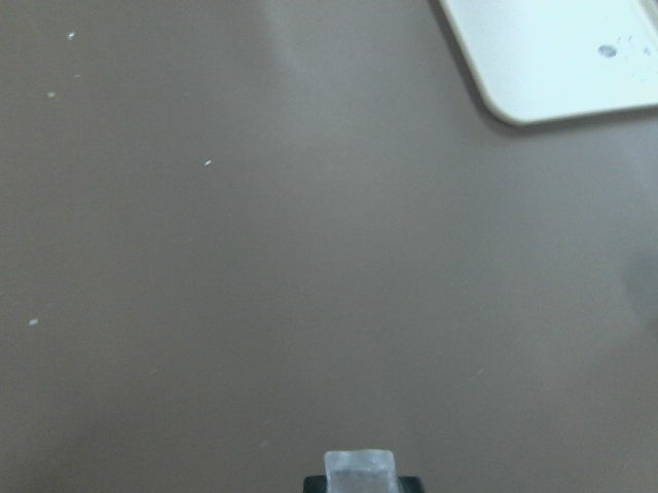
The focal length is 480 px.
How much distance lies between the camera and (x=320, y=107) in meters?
0.399

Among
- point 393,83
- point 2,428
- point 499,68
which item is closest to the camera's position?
point 2,428

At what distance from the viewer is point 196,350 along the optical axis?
0.303 meters

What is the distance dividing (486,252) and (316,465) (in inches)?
8.49

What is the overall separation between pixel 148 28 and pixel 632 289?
47.1 cm

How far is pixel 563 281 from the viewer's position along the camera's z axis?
0.410m

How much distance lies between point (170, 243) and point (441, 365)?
8.26 inches

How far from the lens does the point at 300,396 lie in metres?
0.311

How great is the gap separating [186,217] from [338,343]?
0.137 m

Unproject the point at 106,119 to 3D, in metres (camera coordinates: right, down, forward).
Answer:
(-0.159, -0.092, 0.340)

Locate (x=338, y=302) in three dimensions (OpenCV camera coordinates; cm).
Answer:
(0.7, 3.8, 34.2)

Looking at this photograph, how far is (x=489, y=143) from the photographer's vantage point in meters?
0.441

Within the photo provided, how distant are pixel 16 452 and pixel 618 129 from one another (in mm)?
585

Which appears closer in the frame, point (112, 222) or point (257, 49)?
point (112, 222)

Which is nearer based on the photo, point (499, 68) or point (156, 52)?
point (156, 52)

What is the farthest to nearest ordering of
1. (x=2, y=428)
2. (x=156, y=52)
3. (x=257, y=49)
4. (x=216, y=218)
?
(x=257, y=49) → (x=156, y=52) → (x=216, y=218) → (x=2, y=428)

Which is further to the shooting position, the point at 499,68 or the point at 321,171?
the point at 499,68

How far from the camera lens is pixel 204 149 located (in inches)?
13.94

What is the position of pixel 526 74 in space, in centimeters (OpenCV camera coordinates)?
(20.2, -17.9, 48.9)

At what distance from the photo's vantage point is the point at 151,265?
31.3 cm

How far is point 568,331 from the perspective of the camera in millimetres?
393

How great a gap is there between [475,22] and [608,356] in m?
0.349

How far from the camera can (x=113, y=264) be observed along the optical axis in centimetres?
30.6
